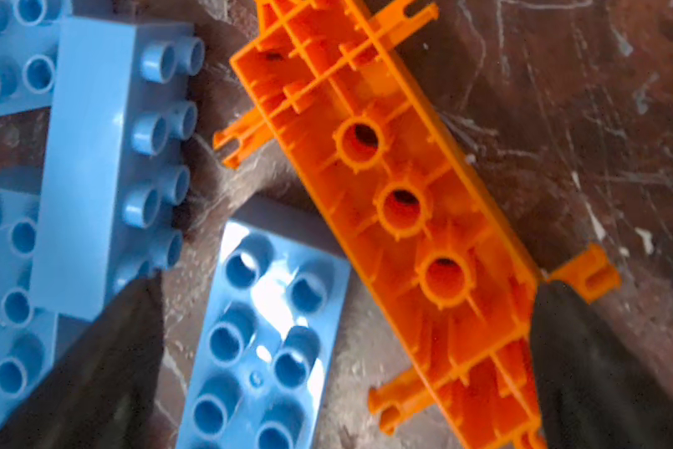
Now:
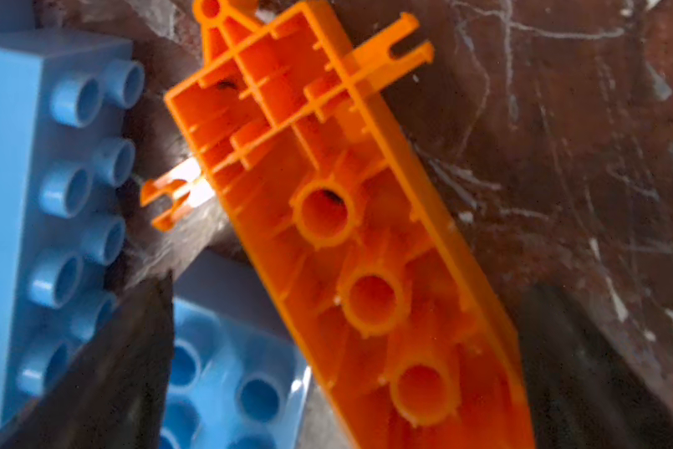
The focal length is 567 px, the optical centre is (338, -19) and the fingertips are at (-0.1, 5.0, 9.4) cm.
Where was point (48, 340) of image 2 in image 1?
[135, 257]
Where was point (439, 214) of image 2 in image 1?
[452, 144]
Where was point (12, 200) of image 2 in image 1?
[111, 139]
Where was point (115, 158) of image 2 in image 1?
[183, 116]
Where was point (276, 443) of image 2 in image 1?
[319, 334]
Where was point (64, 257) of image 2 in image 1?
[149, 189]
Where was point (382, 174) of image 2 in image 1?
[405, 113]
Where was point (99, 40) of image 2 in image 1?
[168, 21]
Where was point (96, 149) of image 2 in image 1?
[170, 106]
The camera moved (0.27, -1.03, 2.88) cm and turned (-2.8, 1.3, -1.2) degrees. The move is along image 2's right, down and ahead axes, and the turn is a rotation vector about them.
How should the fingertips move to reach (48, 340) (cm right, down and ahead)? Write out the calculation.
Match in image 1: (135, 257)
Lens distortion: small
With the camera's turn undone = (135, 257) rotated by (2.8, -1.3, 1.2) degrees = (120, 221)
Shift in y = 221 - 340 = -119 px
Pixels from centre = 221 - (-19) = 240 px
Depth = (focal length × move down - pixels from centre × move ahead) / shift = (567 × (-1.03) - 240 × 2.88) / (-119) = (-584.01 - 691.2) / (-119) = -1275.21 / (-119) = 10.7 cm
Right of the camera ≈ -5.4 cm
Down from the camera ≈ 6.3 cm
From the fingertips = (right, down, depth) - fingertips = (-5.4, 6.3, 10.7) - (-0.1, 5.0, 9.4) = (-5.3, 1.3, 1.3) cm
Would the fingertips close on that exact spot? no
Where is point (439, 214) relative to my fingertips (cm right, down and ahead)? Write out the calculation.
Match in image 1: (452, 144)
Lens distortion: small
With the camera's turn undone = (452, 144) rotated by (2.8, -1.3, 1.2) degrees = (434, 116)
Shift in y = 116 - 214 = -98 px
Pixels from centre = 116 - (-19) = 135 px
Depth = (focal length × move down - pixels from centre × move ahead) / shift = (567 × (-1.03) - 135 × 2.88) / (-98) = (-584.01 - 388.8) / (-98) = -972.81 / (-98) = 9.9 cm
Right of the camera ≈ 1.8 cm
Down from the camera ≈ 3.8 cm
From the fingertips = (right, down, depth) - fingertips = (1.8, 3.8, 9.9) - (-0.1, 5.0, 9.4) = (1.9, -1.2, 0.5) cm
Would the fingertips close on that exact spot? maybe
